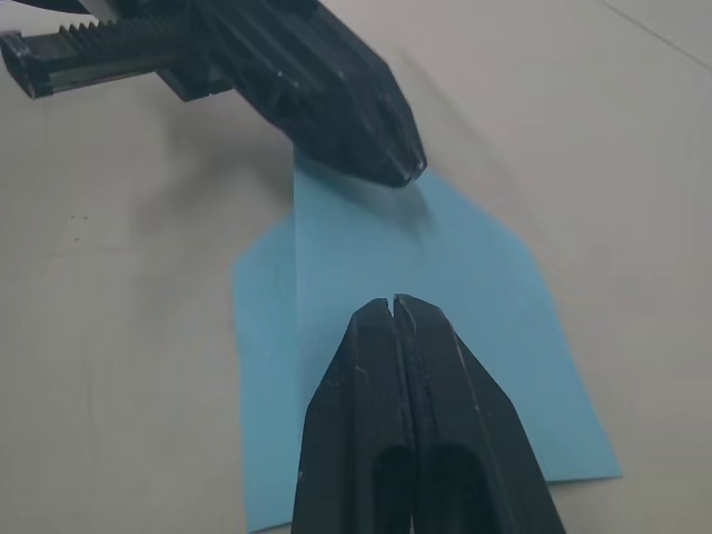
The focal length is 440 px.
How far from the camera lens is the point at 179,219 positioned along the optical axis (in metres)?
0.15

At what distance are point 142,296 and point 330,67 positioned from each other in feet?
0.28

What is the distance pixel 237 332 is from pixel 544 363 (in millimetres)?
83

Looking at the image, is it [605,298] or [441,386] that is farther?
[605,298]

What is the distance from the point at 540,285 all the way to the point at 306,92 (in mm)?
88

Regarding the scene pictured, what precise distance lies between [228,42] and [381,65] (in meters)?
0.04

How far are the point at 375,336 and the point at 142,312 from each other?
0.284 feet

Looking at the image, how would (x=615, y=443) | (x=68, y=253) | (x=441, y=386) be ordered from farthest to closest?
(x=68, y=253) > (x=615, y=443) > (x=441, y=386)

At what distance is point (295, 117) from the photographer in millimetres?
113

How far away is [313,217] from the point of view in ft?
0.41

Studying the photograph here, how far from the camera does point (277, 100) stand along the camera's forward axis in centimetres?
11.1

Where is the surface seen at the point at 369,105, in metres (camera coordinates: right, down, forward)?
(0.003, -0.040, 0.109)

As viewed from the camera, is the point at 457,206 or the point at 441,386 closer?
the point at 441,386

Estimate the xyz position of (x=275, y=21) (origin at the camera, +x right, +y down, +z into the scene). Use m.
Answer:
(-0.020, -0.059, 0.105)

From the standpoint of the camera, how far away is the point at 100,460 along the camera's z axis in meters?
0.11

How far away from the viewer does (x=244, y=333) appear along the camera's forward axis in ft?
0.40

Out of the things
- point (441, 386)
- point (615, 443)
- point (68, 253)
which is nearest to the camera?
point (441, 386)

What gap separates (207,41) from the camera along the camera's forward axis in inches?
4.47

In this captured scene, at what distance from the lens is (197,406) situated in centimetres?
11.2

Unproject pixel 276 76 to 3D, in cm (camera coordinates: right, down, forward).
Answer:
(-2.0, -4.6, 10.7)

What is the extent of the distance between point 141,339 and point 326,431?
85mm

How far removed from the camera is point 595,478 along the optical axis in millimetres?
98

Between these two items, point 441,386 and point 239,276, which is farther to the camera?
point 239,276
